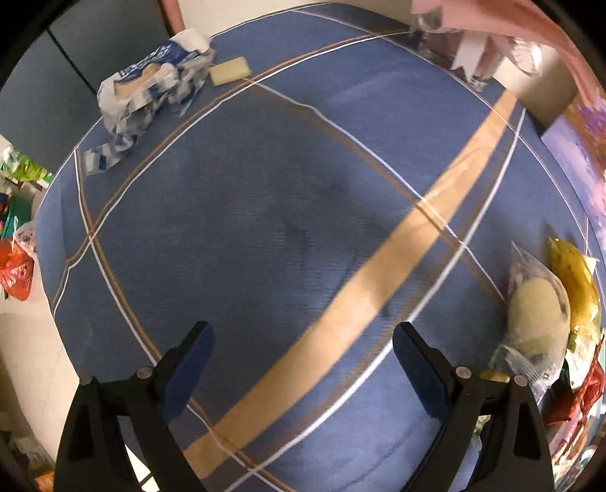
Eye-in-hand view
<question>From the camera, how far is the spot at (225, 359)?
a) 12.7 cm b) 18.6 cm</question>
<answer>a</answer>
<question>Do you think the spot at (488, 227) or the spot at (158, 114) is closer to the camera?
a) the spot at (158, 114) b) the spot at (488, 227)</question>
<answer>b</answer>
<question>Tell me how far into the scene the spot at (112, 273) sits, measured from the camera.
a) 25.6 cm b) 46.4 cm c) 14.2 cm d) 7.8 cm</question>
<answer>c</answer>
